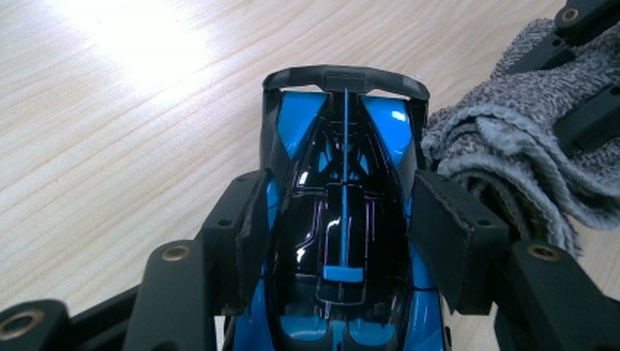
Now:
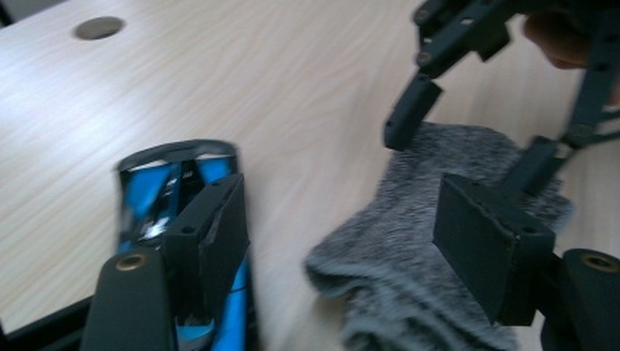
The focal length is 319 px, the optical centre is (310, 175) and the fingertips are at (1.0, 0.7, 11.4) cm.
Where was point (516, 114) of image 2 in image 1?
out of view
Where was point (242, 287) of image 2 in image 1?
[429, 287]
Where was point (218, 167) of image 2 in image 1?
[392, 111]
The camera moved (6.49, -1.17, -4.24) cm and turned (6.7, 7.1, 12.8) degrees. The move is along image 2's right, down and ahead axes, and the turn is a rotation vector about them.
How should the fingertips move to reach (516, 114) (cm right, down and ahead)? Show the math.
Match in image 1: out of view, so can't triangulate
Depth ≈ 25.9 cm
Right of the camera ≈ 17.0 cm
Down from the camera ≈ -5.0 cm
Offset = (right, down, depth) − fingertips = (17.0, -5.0, 25.9) − (1.0, 0.7, 11.4) = (16.0, -5.7, 14.5) cm
Between the fingers? no
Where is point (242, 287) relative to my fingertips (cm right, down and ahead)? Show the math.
Match in image 1: (429, 287)
Lens distortion: small
Without the rotation = (429, 287) rotated by (-6.7, -7.1, -12.8) degrees = (416, 299)
Shift in x = 416 − 242 = 174 px
Pixels from centre = 416 − 310 = 106 px
Depth = (focal length × move right − pixels from centre × move ahead) / shift = (319 × 6.49 − 106 × (-4.24)) / 174 = (2070.31 − (-449.44)) / 174 = 2519.75 / 174 = 14.5 cm
Right of the camera = (x − centre x) × depth / focal length = (242 − 310) × 14.5 / 319 = -3.1 cm
Down from the camera = (y − centre y) × depth / focal length = (287 − 175) × 14.5 / 319 = 5.1 cm
Offset = (right, down, depth) − fingertips = (-3.1, 5.1, 14.5) − (1.0, 0.7, 11.4) = (-4.1, 4.4, 3.1) cm
Between the fingers? no
